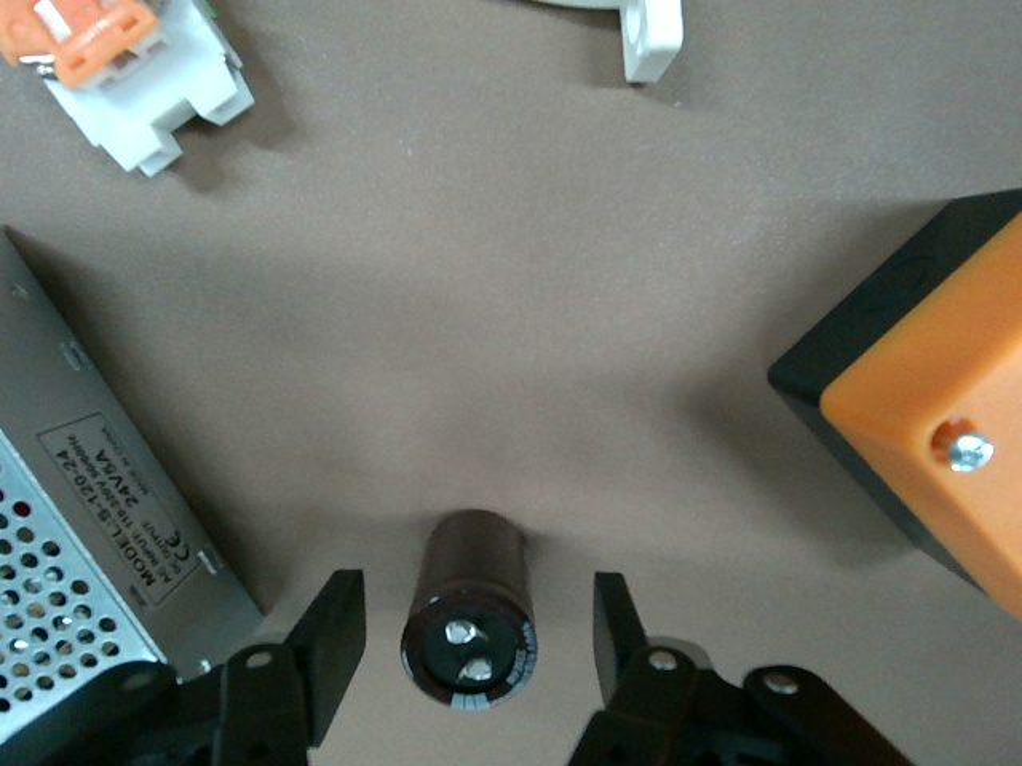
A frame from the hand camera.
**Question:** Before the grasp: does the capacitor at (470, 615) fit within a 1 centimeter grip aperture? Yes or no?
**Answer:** No

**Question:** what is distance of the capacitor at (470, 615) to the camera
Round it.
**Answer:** 0.13 meters

